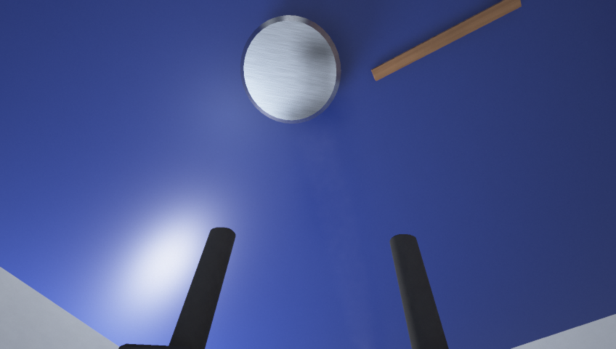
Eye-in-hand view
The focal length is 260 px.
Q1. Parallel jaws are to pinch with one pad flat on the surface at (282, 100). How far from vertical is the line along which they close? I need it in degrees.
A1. ~0°

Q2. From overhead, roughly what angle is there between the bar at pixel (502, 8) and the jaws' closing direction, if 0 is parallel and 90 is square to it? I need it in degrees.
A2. ~29°

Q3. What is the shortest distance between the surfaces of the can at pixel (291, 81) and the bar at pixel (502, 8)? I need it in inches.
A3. ~1.2 inches

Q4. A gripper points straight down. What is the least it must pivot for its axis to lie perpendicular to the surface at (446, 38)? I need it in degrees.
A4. ~0°

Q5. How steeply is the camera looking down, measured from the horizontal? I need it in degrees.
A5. ~65°

